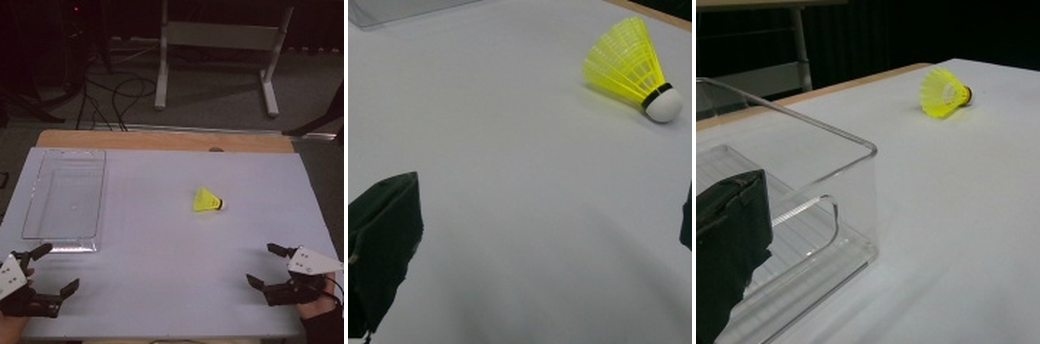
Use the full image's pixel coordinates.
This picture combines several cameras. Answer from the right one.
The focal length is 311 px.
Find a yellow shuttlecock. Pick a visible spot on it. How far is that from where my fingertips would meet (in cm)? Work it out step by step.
Where the fingertips would meet: at (922, 189), depth ≈ 11.2 cm
Yellow shuttlecock: at (944, 92), depth ≈ 43.6 cm
Ahead = object depth - fingertip depth = 43.6 - 11.2 = 32.4 cm
Right of the fingertips ≈ 6.3 cm
Down from the fingertips ≈ -11.8 cm
Total distance = √(ahead² + right² + down²) = √(32.4² + 6.3² + (-11.8)²) = 35.1 cm
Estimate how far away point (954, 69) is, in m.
0.632
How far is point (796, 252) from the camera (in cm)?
20.7
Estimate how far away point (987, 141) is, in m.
0.352
